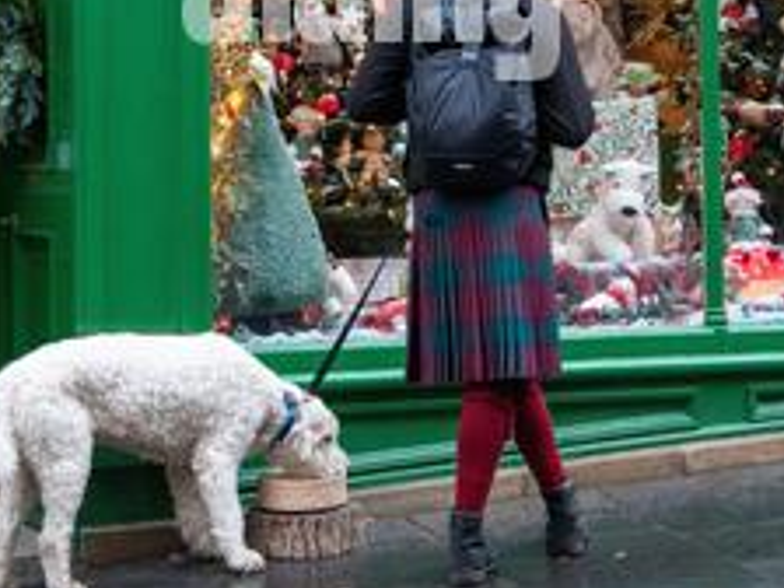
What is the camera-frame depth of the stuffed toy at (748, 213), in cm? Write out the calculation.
Opposite edges: (734, 174), (753, 243)
Actual span parallel to the image plane: about 26.3 cm
Apparent span = sqrt((753 - 734)^2 + (243 - 174)^2) = 72 px
Focal length: about 2180 px
Distance from the camera = focal length * actual span / apparent span = 2180 * 26.3 / 72 = 796.3 cm
